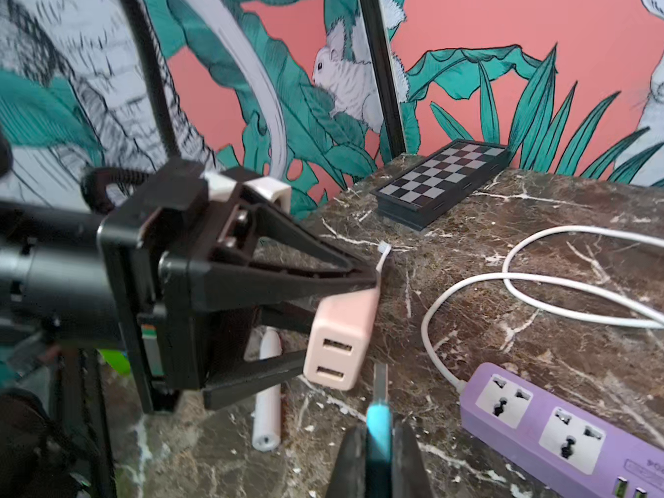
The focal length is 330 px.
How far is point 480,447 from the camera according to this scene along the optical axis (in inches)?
10.14

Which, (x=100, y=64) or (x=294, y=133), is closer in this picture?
(x=100, y=64)

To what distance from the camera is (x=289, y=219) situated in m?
0.168

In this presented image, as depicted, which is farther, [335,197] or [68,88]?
[335,197]

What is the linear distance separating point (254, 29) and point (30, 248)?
57.9cm

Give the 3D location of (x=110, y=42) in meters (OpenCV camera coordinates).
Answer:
(-0.303, -0.269, 0.508)

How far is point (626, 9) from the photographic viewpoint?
15.57 inches

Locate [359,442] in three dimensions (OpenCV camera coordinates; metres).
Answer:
(0.007, 0.044, 0.081)

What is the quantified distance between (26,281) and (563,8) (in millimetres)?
648

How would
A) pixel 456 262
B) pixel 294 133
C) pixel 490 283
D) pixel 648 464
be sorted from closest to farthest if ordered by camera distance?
pixel 648 464 < pixel 490 283 < pixel 456 262 < pixel 294 133

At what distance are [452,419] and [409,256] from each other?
0.239 m

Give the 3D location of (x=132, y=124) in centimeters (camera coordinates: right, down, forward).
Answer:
(-29.8, -17.7, 55.0)

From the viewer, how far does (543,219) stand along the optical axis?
450 mm

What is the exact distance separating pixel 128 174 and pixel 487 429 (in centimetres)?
29.3

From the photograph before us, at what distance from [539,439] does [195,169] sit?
0.271 m

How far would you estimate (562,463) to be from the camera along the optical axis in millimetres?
205

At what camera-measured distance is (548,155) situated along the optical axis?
1.843 feet

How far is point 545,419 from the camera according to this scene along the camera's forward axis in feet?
0.750

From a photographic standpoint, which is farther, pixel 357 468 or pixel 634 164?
pixel 634 164

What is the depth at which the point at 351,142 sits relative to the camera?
30.76 inches

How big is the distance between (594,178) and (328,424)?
562 millimetres

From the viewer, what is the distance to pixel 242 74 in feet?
2.003

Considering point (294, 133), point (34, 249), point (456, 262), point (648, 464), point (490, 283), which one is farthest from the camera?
point (294, 133)
